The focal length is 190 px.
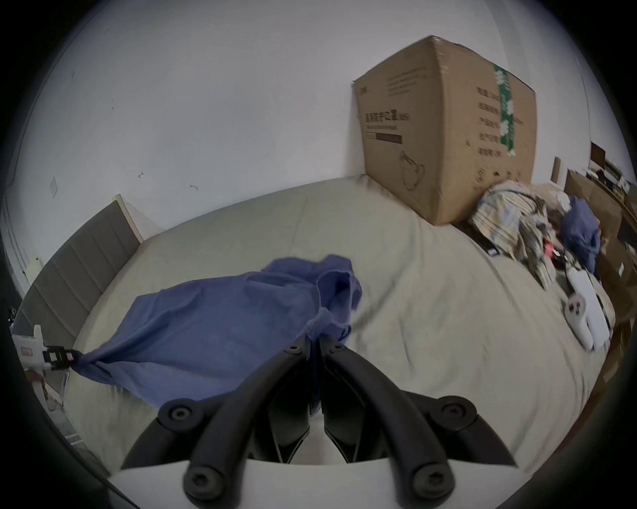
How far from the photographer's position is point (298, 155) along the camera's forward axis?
84.9 cm

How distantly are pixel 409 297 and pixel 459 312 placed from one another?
0.308 ft

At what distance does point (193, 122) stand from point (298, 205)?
2.371 feet

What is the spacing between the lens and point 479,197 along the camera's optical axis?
1.301ft

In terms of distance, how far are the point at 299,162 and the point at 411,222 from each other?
649mm

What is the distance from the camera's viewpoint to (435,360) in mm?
200

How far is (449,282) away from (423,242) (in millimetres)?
131

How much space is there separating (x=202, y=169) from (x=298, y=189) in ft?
1.747

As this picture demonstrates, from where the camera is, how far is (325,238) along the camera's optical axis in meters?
0.480

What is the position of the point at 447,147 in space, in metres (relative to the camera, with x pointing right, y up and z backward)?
(0.296, 0.248, -0.321)

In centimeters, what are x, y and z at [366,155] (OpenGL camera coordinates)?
(24.0, 50.1, -84.5)

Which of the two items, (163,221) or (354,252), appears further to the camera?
(163,221)

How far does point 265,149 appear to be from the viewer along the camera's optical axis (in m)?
0.807

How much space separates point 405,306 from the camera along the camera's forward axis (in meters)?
0.281

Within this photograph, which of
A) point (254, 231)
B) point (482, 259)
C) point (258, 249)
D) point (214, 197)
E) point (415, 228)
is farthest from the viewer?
point (214, 197)

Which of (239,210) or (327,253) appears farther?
(239,210)

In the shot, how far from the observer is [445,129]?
0.970 feet

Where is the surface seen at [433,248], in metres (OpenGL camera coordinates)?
(0.258, 0.015, -0.376)

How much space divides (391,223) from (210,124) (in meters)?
0.934

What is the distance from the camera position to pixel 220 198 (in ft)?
3.005

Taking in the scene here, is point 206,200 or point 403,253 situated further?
point 206,200

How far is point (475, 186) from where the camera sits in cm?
37.7

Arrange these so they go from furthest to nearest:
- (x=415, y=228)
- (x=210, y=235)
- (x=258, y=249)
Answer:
(x=210, y=235)
(x=258, y=249)
(x=415, y=228)
